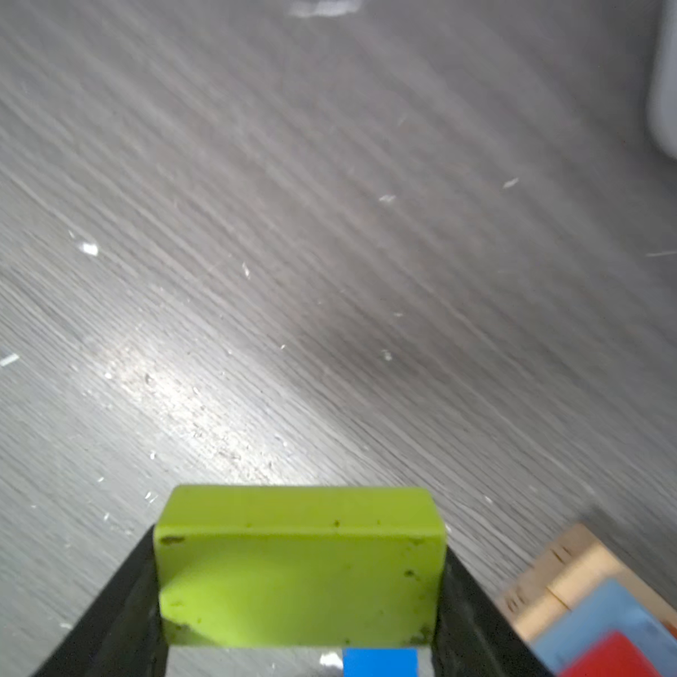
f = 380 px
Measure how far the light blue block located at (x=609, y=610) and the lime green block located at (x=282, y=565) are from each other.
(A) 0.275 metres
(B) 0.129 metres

(B)

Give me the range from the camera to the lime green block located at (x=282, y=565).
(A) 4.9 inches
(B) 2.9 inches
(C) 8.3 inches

(B)

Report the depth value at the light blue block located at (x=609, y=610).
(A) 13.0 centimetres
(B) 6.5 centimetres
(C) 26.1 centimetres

(A)

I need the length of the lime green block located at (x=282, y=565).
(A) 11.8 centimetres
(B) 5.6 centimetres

(B)

